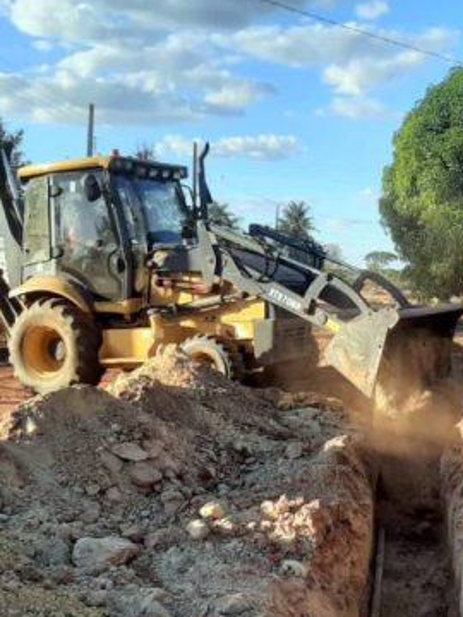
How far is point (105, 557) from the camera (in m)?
4.90
